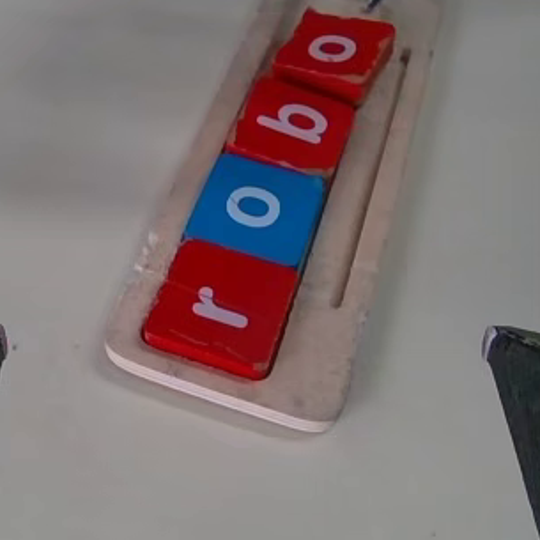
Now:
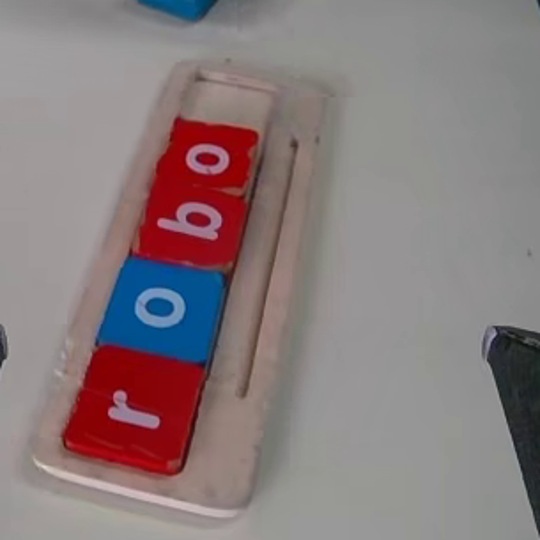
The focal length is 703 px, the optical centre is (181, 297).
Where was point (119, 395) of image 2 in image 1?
[205, 292]
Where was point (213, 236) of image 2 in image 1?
[315, 139]
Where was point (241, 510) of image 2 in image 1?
[330, 424]
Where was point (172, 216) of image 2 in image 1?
[274, 115]
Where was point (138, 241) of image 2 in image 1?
[235, 136]
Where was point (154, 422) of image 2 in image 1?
[242, 322]
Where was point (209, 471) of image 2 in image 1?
[298, 380]
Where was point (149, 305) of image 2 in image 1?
[242, 203]
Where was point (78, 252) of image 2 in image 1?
[167, 148]
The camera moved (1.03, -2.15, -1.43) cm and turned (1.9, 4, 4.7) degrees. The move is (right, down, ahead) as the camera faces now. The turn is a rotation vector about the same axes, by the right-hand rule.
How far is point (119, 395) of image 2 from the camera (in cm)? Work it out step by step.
Match in image 1: (205, 292)
Lens distortion: small
Corrected for the turn = (205, 292) rotated by (-1.9, -4, -4.7) degrees = (156, 315)
Parallax in y = 315 - 395 = -80 px
Pixels from centre = 315 - 297 = 18 px
Depth = (focal length · move down - pixels from centre · move ahead) / parallax = (703 · (-2.15) - 18 · (-1.43)) / (-80) = (-1511.45 - (-25.74)) / (-80) = -1485.71 / (-80) = 18.6 cm
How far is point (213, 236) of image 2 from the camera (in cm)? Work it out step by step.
Match in image 1: (315, 139)
Lens distortion: small
Corrected for the turn = (315, 139) rotated by (-1.9, -4, -4.7) degrees = (252, 157)
Parallax in y = 157 - 236 = -79 px
Pixels from centre = 157 - 297 = -140 px
Depth = (focal length · move down - pixels from centre · move ahead) / parallax = (703 · (-2.15) - (-140) · (-1.43)) / (-79) = (-1511.45 - 200.2) / (-79) = -1711.65 / (-79) = 21.7 cm
